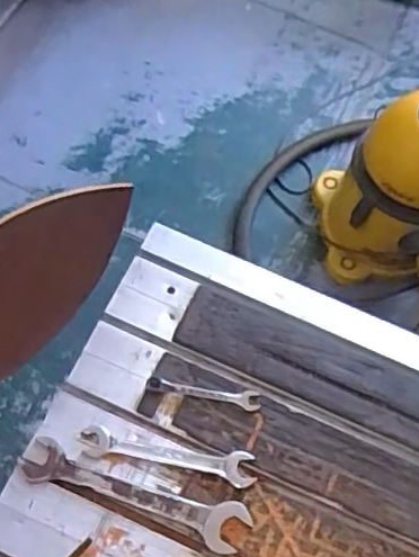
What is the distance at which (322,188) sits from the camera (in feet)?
6.200

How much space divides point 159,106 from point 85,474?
1487 mm

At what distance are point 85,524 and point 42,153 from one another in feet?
4.499

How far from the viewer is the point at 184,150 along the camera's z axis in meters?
1.936

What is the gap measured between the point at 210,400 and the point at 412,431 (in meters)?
0.240

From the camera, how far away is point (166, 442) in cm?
73.7

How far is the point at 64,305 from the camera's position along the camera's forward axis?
65.5cm

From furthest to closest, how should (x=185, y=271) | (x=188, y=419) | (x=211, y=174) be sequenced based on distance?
(x=211, y=174) → (x=185, y=271) → (x=188, y=419)

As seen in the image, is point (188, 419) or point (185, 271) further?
point (185, 271)

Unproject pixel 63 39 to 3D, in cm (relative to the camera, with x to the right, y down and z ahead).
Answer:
(-42.8, -67.4, 207.6)

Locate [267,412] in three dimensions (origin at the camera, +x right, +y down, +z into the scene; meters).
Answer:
(0.067, 0.156, 0.771)

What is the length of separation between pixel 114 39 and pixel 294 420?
1.635 meters

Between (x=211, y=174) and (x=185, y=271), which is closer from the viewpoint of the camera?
(x=185, y=271)

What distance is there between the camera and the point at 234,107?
81.21 inches

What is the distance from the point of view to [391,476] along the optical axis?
0.755 m

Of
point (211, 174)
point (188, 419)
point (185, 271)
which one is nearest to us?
point (188, 419)

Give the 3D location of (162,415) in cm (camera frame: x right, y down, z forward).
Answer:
(-5.3, 15.7, 75.4)

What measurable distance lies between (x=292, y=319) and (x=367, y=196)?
2.934 ft

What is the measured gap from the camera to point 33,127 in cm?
188.9

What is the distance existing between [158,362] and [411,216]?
0.980 metres

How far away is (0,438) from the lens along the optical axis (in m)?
1.454

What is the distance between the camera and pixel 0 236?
62.3 cm
